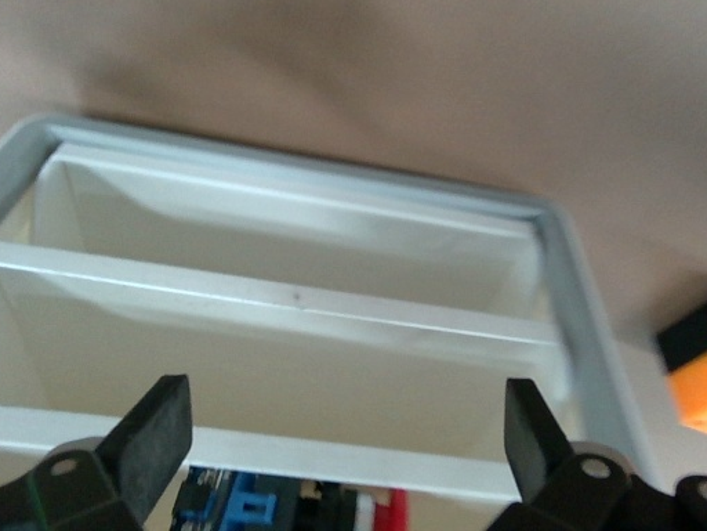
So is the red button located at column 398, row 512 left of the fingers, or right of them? Right.
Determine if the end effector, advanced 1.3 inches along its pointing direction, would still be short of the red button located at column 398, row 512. No.
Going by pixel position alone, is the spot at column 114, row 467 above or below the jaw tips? Below.
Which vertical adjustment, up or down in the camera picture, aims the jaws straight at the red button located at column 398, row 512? Down.
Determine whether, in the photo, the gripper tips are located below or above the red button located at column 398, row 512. Above.
